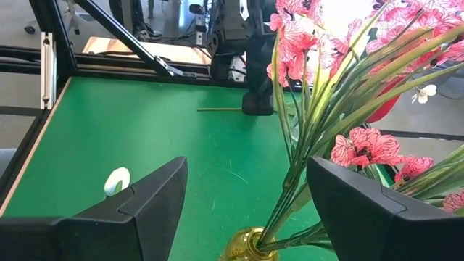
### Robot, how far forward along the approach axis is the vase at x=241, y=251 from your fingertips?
10.6 cm

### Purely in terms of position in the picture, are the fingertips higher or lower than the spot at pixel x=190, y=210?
higher

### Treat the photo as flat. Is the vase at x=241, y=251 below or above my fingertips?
below

